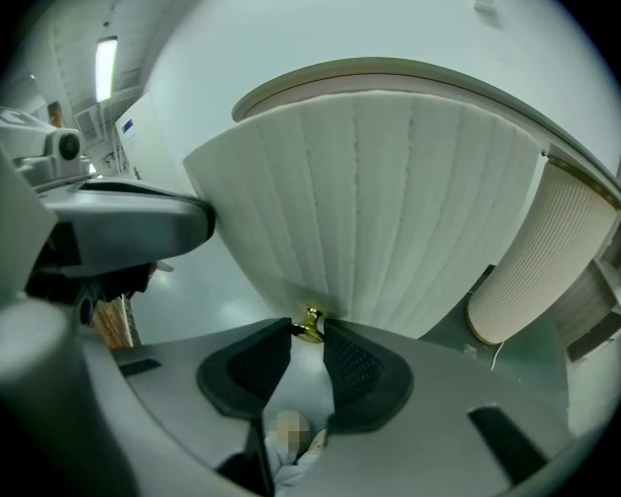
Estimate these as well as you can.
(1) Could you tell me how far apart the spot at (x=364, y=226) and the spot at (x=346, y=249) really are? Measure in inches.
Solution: Approx. 0.6 in
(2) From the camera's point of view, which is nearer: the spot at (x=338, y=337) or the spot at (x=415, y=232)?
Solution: The spot at (x=415, y=232)
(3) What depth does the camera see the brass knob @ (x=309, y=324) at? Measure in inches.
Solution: Approx. 4.1 in
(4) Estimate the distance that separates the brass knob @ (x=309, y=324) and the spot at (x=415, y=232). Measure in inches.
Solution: Approx. 3.5 in
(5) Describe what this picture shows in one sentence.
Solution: A gripper with black fingertips is at a gold-coloured knob on a white, vertically grooved panel, with a ribbed cream lampshade-like object to the right and a lit ceiling light at the upper left.
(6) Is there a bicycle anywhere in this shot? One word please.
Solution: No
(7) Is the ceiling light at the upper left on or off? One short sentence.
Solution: The ceiling light is on.
